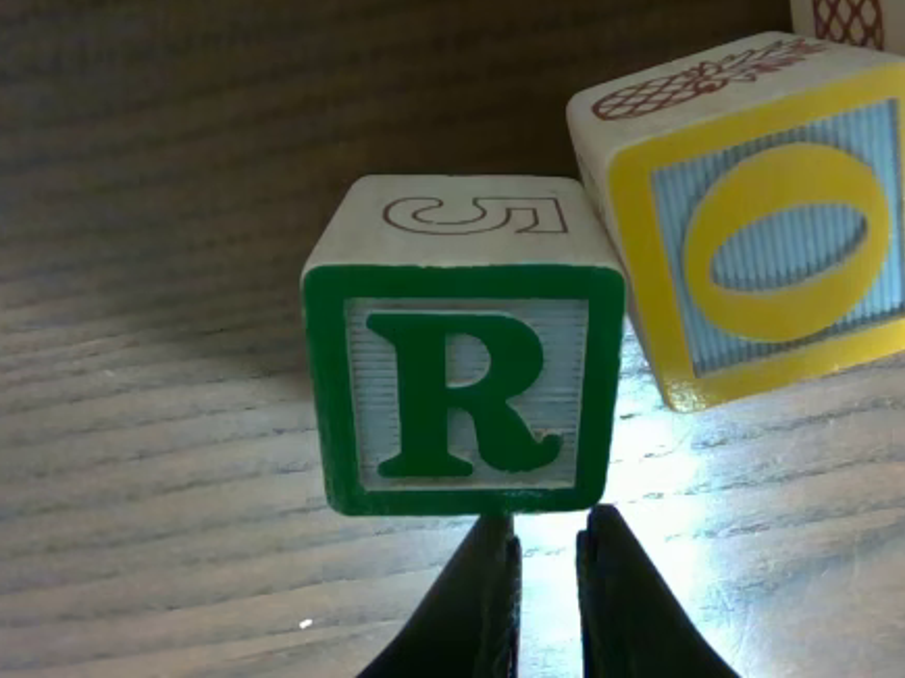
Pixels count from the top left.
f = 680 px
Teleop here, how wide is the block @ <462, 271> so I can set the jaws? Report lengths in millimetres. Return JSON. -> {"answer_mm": 29}
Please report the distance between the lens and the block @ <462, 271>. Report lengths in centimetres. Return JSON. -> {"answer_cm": 6.0}
